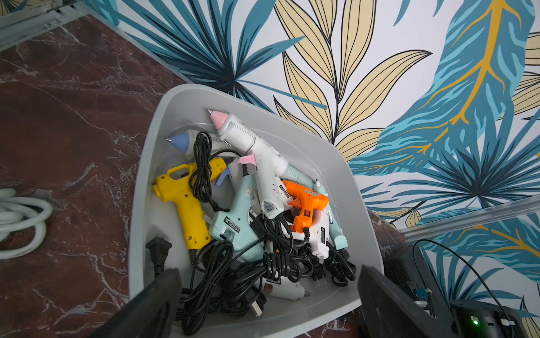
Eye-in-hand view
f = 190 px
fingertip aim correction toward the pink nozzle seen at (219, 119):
Left 82 mm, up 15 mm.
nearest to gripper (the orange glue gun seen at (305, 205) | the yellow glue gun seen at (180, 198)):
The yellow glue gun.
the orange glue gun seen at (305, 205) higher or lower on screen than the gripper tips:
Higher.
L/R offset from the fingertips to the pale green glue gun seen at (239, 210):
Left 46 mm.
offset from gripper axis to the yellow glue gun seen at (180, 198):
Left 123 mm, down 67 mm.
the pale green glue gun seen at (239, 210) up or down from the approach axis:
Down.
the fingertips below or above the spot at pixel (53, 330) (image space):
Above.
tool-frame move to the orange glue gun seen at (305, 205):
Right 66 mm, down 126 mm, forward 220 mm.
